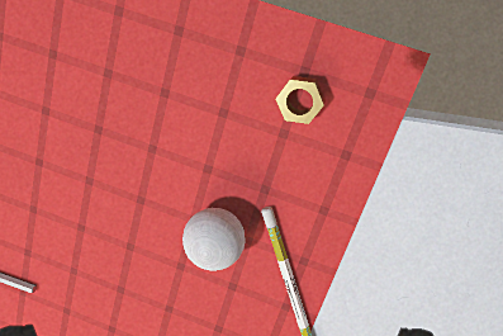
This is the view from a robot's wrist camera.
- From this vantage point, how far off is the nut?
- Approximately 31.9 cm.
- How far forward is the ball, measured from the fingertips along where the gripper points?
- About 15.7 cm.
- What's the left-right separation from the fingertips to the nut?
- Best guess: 4.6 cm right.
- What's the lateral misalignment of the ball relative to the jaws?
- 0.7 cm left, roughly.
